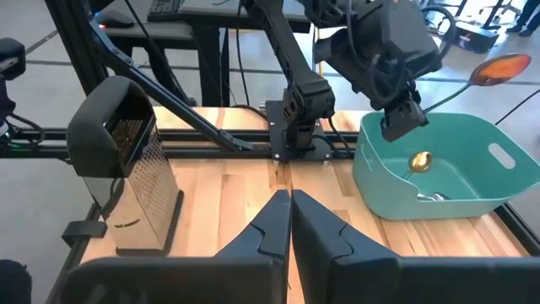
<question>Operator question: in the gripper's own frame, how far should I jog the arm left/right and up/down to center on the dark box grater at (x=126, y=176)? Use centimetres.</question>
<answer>left 16.5 centimetres / down 7.4 centimetres</answer>
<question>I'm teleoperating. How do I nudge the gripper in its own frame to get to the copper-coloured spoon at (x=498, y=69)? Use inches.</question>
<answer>right 11.7 inches / up 1.3 inches / forward 11.1 inches</answer>
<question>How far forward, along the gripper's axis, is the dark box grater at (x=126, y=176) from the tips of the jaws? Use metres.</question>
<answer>about 0.174 metres</answer>
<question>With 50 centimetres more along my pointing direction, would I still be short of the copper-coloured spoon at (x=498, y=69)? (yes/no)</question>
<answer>no</answer>
